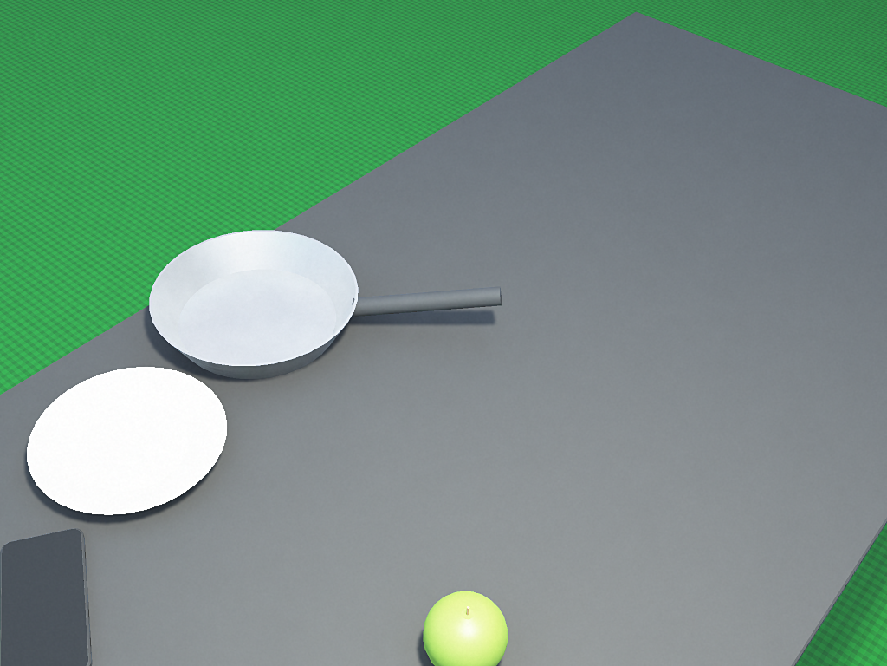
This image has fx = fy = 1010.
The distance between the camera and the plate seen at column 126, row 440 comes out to 106 cm.
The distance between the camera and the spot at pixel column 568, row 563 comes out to 98 cm.
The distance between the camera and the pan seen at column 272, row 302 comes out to 123 cm.
